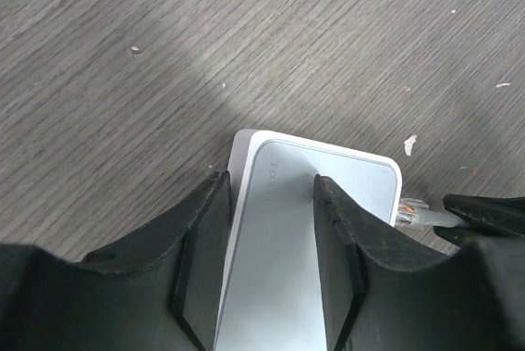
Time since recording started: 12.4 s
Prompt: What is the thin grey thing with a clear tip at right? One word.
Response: Cable

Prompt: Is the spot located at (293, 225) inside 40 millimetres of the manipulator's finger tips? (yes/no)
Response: Yes

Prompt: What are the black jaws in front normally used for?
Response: They are used to grasp and hold objects.

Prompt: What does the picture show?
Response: Black gripper fingers are on either side of a pale rectangular box with rounded corners on a wood-grain surface, with a clear-tipped grey cable at its right side.

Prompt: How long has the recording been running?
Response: The recording has been running for 12.4 s.

